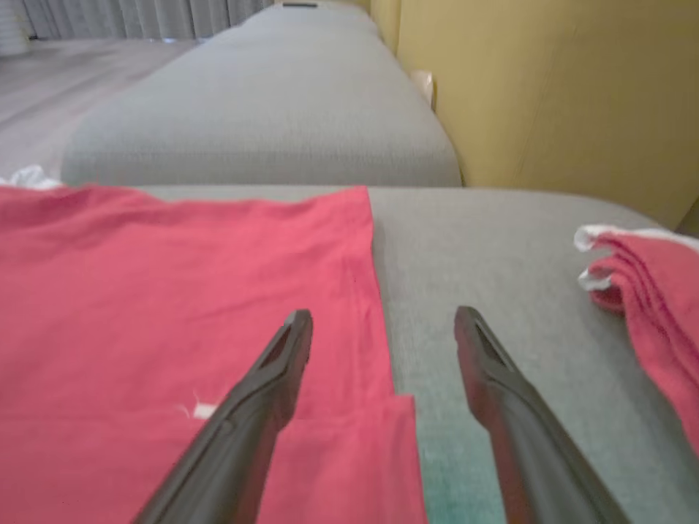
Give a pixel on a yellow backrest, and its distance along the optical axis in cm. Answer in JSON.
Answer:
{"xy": [589, 94], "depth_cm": 37.5}

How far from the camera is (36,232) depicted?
22.1 cm

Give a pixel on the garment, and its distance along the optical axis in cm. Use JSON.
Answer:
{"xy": [129, 291], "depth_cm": 19.1}

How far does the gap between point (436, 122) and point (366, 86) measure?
16.3cm

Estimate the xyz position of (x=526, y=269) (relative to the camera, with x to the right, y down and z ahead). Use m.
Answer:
(0.113, 0.004, 0.222)

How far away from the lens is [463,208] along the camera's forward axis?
0.295 meters

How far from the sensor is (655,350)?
0.140 m

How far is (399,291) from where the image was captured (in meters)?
0.200

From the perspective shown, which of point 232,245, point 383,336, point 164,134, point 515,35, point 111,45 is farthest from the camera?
point 111,45

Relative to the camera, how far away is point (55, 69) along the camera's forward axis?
2291 mm

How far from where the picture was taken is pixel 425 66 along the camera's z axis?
2.788 ft

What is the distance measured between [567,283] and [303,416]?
17.8 centimetres

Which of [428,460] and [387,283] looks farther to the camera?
[387,283]

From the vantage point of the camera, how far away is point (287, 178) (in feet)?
1.577

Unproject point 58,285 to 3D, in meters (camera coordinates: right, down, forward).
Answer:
(-0.150, 0.012, 0.193)

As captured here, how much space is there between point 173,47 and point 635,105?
11.169 feet

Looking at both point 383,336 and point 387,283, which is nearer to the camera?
point 383,336

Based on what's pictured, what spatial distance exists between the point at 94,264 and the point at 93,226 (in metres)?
0.031

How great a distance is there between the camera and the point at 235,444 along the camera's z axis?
65 millimetres
